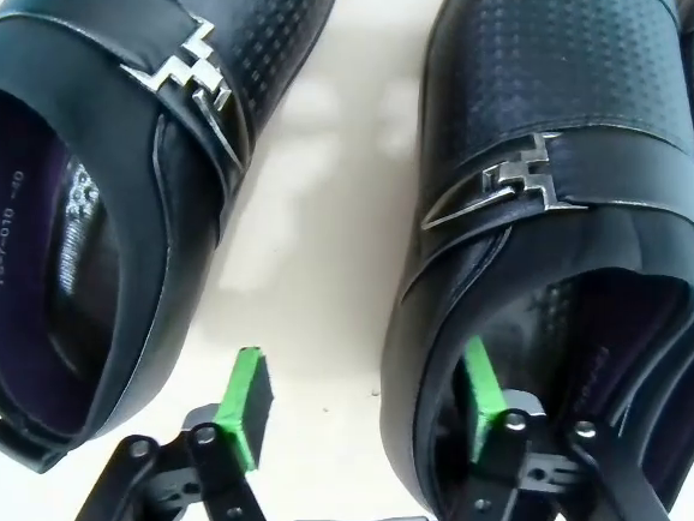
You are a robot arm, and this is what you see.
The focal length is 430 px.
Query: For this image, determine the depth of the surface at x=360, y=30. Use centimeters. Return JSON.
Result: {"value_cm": 15.3}
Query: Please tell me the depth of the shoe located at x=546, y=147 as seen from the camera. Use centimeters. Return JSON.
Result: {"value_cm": 9.9}
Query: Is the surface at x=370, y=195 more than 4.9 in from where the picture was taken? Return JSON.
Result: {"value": true}
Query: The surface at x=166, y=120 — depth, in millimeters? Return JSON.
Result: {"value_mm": 88}
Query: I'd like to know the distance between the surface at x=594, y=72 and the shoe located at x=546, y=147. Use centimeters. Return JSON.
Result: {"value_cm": 3.3}
